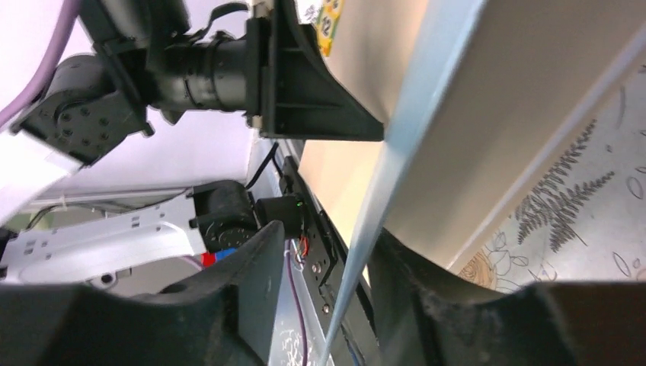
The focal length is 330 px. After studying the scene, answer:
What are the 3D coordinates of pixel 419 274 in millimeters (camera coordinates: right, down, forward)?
(23, 22, 83)

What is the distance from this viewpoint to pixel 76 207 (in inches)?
26.58

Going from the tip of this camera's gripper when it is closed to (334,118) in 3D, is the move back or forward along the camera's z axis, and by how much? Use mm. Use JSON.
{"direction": "forward", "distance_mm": 92}

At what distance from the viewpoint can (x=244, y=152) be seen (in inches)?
29.95

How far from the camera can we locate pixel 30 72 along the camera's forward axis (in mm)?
490

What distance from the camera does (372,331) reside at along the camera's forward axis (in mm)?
72

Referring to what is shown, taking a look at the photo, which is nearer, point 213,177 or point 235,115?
point 235,115

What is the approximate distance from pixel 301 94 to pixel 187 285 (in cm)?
18.8

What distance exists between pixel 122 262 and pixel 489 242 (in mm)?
384

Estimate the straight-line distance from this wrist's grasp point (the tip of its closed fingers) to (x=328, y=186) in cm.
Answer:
24.0

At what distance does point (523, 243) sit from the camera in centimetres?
19.0

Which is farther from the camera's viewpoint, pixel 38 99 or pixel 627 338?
pixel 38 99

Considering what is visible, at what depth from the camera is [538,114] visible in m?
0.176

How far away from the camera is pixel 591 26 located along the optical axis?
0.151 metres

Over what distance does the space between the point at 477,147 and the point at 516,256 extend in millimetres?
70

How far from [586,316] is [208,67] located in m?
0.270

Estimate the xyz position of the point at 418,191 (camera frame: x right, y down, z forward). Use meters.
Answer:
(0.073, 0.004, 0.260)

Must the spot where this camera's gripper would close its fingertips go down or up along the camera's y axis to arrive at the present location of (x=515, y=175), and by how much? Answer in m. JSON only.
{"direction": "up", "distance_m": 0.025}

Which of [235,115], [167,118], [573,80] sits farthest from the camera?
[235,115]

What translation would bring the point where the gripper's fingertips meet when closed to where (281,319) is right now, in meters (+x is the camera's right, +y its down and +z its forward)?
(-0.011, 0.017, -0.063)

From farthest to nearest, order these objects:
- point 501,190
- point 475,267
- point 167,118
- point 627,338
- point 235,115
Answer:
point 235,115
point 167,118
point 475,267
point 501,190
point 627,338

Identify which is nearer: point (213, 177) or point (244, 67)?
point (244, 67)

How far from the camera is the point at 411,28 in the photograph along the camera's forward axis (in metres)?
0.246

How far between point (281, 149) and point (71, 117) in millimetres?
340

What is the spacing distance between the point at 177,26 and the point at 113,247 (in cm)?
25.4

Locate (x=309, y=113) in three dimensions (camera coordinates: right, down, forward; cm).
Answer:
(-1.2, -5.4, 24.2)

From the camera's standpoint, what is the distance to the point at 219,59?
0.252 meters
